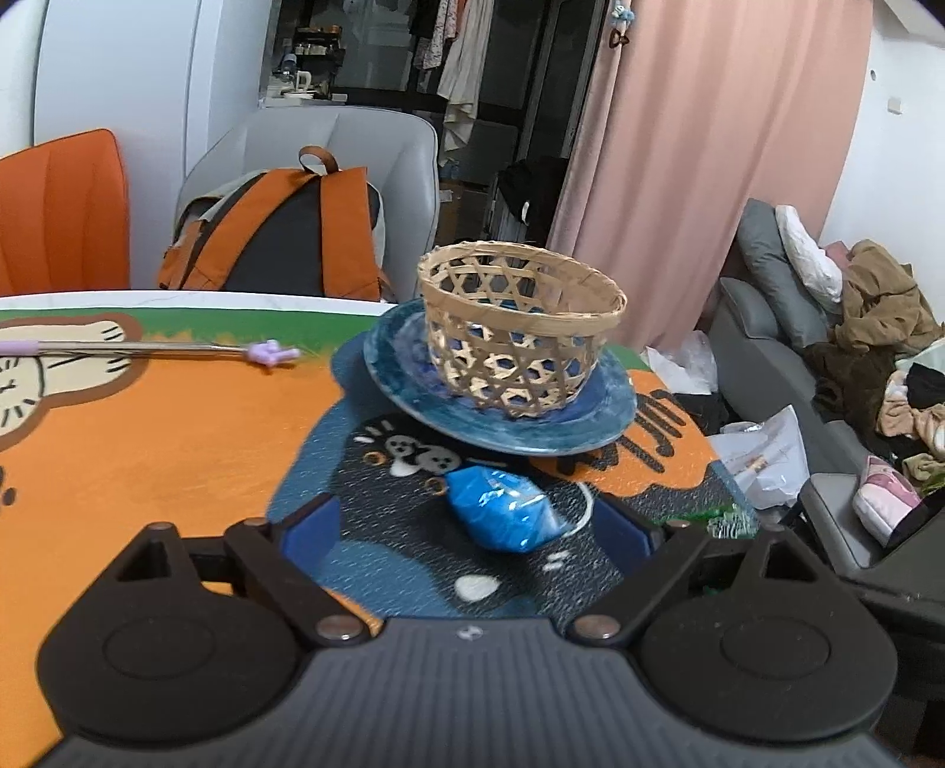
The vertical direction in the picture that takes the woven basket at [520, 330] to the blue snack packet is down.
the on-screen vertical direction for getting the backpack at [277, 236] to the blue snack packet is down
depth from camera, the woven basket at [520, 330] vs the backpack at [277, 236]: closer
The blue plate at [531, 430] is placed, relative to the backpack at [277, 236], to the right in this shot.
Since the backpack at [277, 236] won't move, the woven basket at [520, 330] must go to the left in the image to meet it.
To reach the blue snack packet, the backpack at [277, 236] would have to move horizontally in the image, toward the right.
